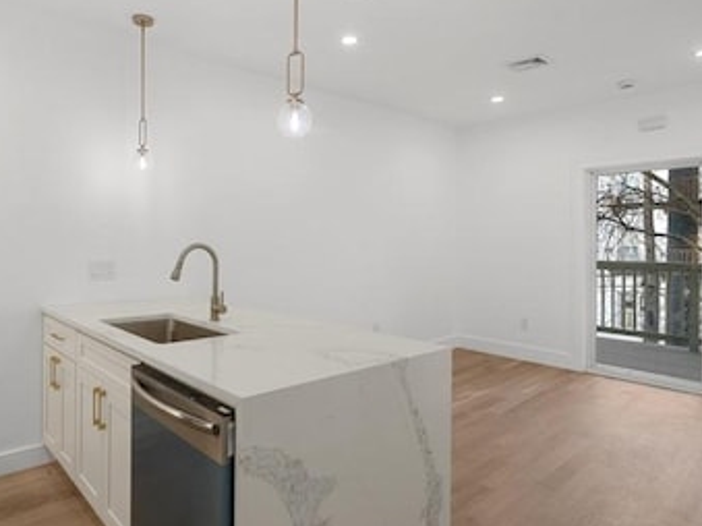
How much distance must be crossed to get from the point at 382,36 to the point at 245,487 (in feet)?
9.85

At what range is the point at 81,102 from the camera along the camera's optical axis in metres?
2.79

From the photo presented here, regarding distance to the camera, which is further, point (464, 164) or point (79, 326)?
point (464, 164)

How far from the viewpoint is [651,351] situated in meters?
6.10

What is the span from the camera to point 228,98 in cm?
364

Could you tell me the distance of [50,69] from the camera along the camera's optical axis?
8.69 ft

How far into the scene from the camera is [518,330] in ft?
18.8

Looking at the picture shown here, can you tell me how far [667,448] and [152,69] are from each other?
416 centimetres

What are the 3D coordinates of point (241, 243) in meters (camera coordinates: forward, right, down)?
(3.78, -0.90, -0.16)

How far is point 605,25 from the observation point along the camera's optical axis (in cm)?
338

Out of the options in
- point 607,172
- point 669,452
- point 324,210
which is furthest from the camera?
point 607,172

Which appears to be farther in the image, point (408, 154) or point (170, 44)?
point (408, 154)

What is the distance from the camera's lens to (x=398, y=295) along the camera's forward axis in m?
5.33

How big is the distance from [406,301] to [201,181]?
9.03 ft

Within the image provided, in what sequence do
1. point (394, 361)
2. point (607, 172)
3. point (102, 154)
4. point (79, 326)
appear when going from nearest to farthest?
point (394, 361) → point (79, 326) → point (102, 154) → point (607, 172)

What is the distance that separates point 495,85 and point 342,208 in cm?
172

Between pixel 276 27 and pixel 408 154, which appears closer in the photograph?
pixel 276 27

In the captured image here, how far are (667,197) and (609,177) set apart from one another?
1.70 feet

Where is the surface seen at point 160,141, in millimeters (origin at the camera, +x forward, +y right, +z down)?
(3205, -1339, -845)

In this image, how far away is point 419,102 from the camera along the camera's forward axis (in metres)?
5.01

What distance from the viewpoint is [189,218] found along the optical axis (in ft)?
11.1

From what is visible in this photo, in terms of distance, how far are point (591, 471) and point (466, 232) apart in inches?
133

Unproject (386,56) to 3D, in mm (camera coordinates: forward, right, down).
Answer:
(3730, 222, -1557)
